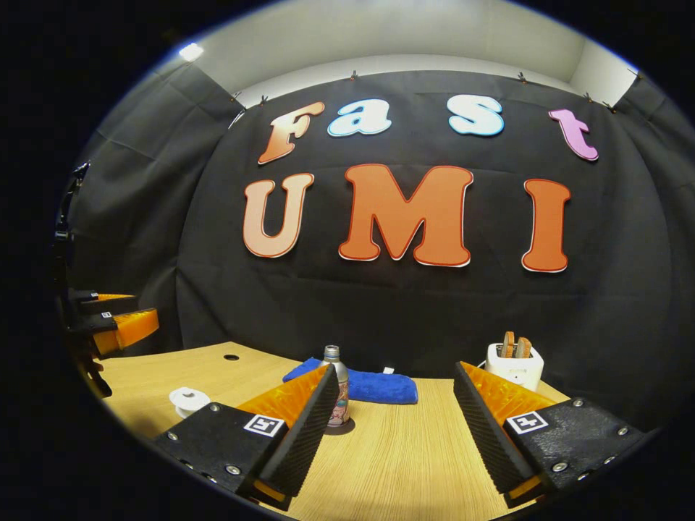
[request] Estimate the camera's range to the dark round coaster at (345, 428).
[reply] ~12.8 inches
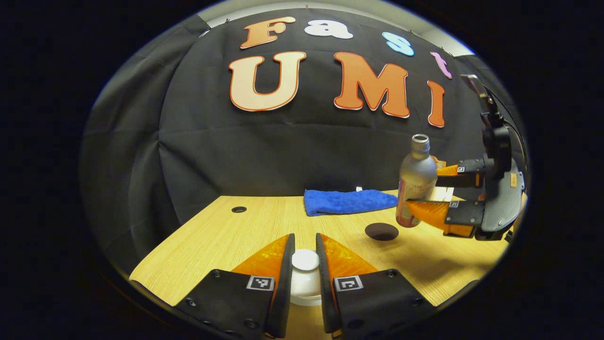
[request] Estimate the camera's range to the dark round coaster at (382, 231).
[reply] ~13.3 inches
